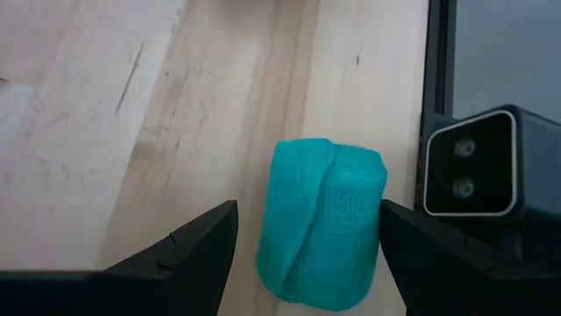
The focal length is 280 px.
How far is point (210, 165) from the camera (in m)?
0.131
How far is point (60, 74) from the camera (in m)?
0.125
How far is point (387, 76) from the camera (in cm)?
16.3
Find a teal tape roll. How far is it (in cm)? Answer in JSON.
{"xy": [318, 241], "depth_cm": 9.5}
